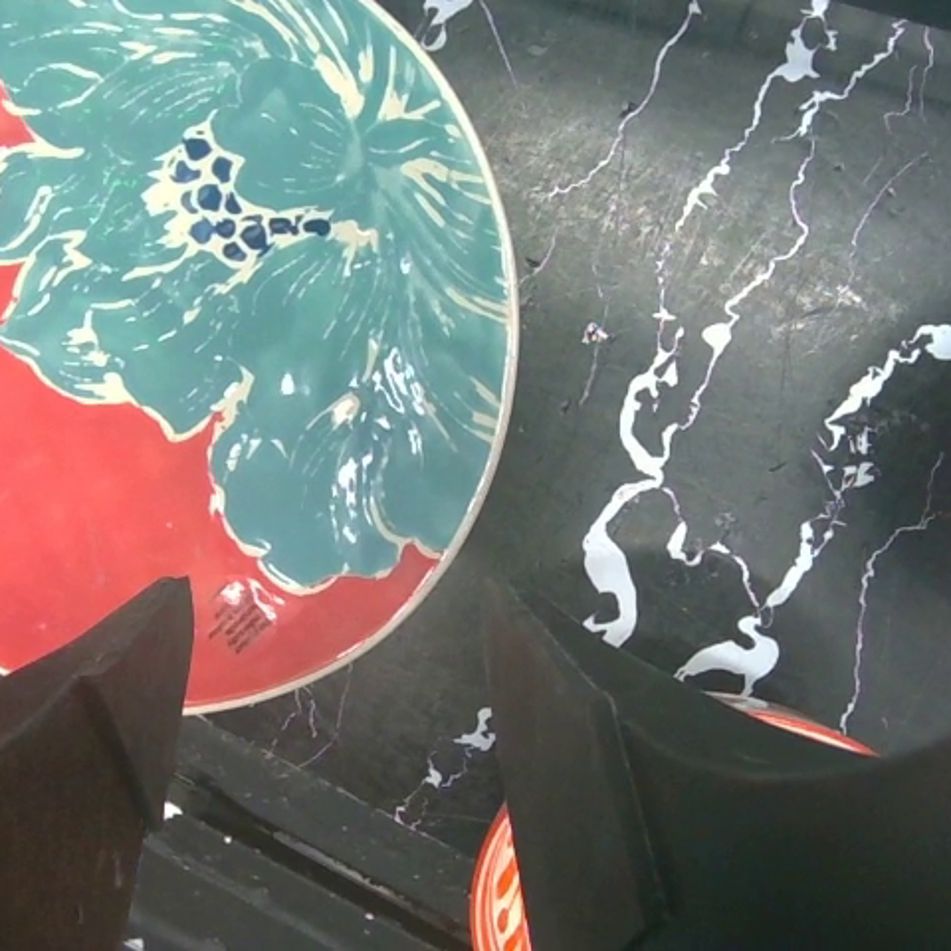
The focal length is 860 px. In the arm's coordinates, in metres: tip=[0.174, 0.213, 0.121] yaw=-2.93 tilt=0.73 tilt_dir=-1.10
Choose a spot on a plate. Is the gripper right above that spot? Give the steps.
Plate: at (145, 337)
Spot straight below the gripper: (386, 493)
Gap right in the image: about -0.072 m
Gap up in the image: about 0.042 m
Image right, in the arm's axes = (cos(yaw), sin(yaw)) = (cos(-2.93), sin(-2.93)) = (-0.978, -0.210)
Image up, in the arm's axes = (-sin(yaw), cos(yaw)) = (0.210, -0.978)
Move = gap right * image right + gap up * image up = -0.072 * (-0.978, -0.210) + 0.042 * (0.210, -0.978) = (0.079, -0.026) m
New position = tip + move = (0.174, 0.213) + (0.079, -0.026) = (0.253, 0.187) m
Distance to move = sqrt(0.079^2 + (-0.026)^2) = 0.083 m
Lined up (within 0.02 m)? 0.083 >= 0.02, so no
